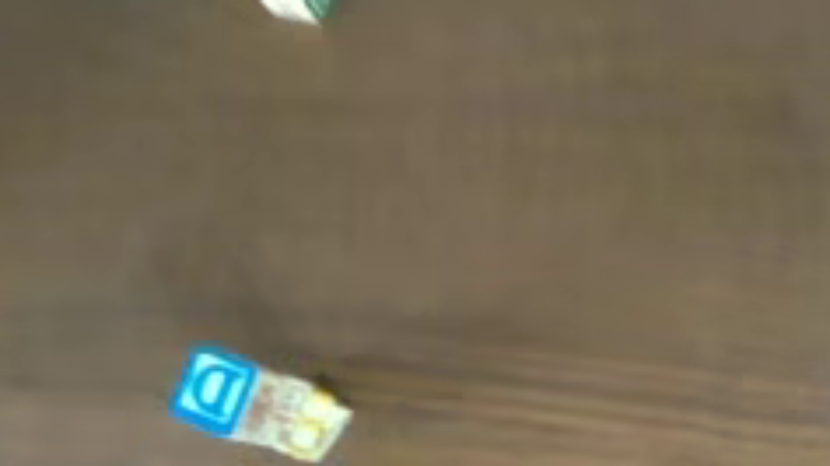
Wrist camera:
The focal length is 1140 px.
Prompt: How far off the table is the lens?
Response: 53.2 cm.

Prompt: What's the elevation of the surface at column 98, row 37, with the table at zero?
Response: 0.0 cm.

